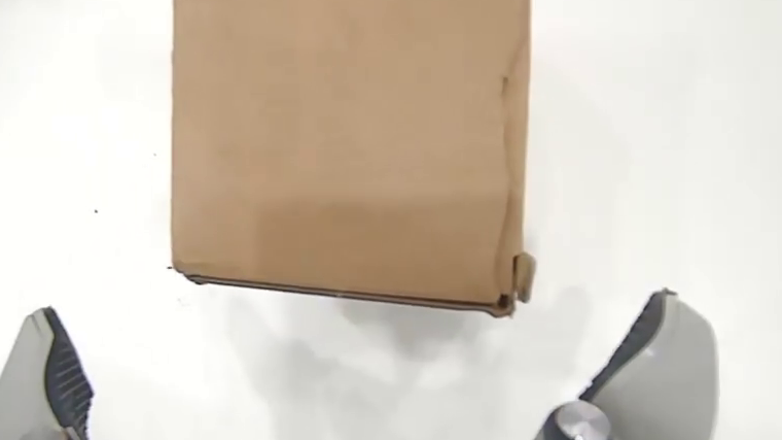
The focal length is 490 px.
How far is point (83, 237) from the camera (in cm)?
22.5
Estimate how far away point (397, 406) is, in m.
0.195
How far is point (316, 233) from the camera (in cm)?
11.1
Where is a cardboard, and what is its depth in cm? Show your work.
Pixel: (355, 65)
Opposite edges: (173, 99), (527, 108)
Size in the image = √((527 − 173)² + (108 − 99)²) = 354 px
Real size ≈ 8.0 cm
Depth = focal length × real size / size in the image = 490 × 8.0 / 354 = 11.1 cm
